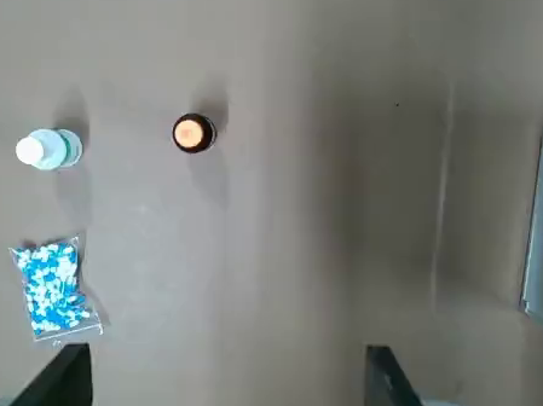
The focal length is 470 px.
In camera terms, does the TCP go up or down to point at the small white bottle? up
So how far away from us is the orange cap in this picture (cm)? Number only. 49.5
How much more must the gripper move forward for its fingers to be level with the small white bottle (cm)? Number only. 36.3
Where does the orange cap sit, left or right, with respect to the gripper? left
The small white bottle left of the gripper? Write 1 for yes and 0 for no. 1
